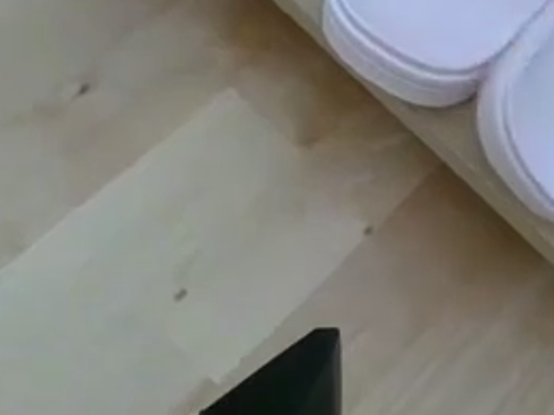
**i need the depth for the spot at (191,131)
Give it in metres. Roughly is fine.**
0.33 m

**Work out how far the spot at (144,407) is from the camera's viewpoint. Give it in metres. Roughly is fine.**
0.29 m

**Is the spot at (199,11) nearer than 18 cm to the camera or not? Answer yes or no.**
No

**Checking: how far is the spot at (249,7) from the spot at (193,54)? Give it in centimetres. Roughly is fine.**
4 cm

